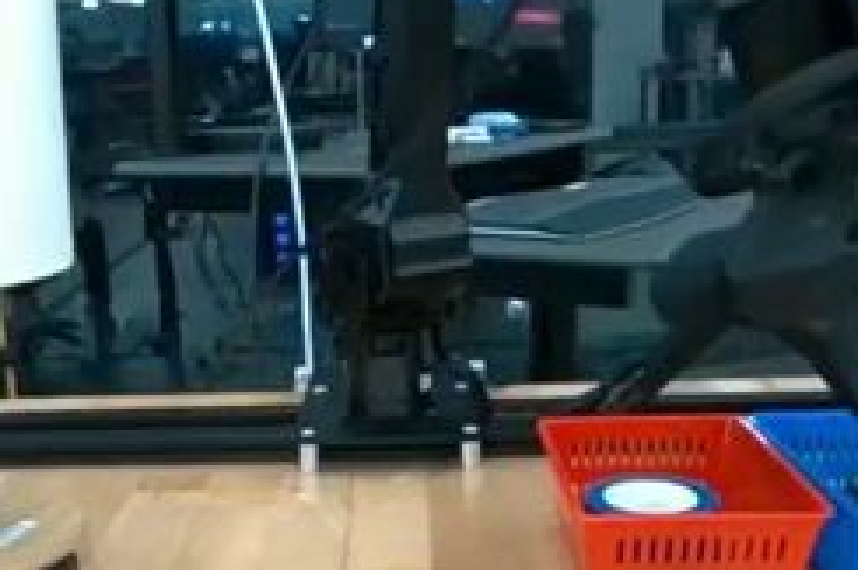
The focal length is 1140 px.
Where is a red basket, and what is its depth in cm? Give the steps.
Pixel: (702, 564)
Endpoints: (565, 517), (828, 517)
Size in pixels = 828 − 565 = 263 px
Real size ≈ 11.6 cm
Distance from the camera = focal length × real size ÷ size in pixels = 1140 × 11.6 ÷ 263 = 50.3 cm
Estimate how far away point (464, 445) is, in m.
0.75
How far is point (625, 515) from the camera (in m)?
0.52
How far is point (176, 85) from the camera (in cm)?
250.8
